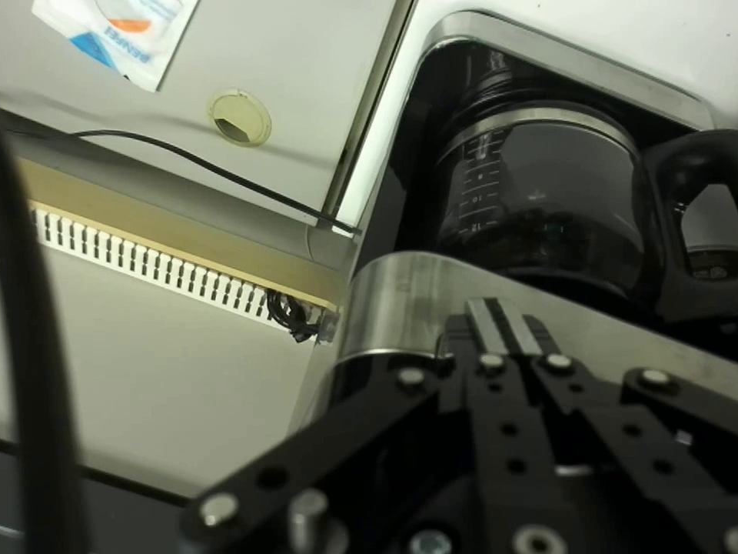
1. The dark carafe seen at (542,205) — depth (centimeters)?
That's 26.7 cm.
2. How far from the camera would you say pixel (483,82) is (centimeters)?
34.0 cm.
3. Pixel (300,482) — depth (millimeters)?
Close to 91 mm.
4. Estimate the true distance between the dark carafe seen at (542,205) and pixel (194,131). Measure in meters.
Around 0.461 m.
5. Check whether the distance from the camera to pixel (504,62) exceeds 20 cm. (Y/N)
Y.
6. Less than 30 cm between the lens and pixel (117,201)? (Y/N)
N.
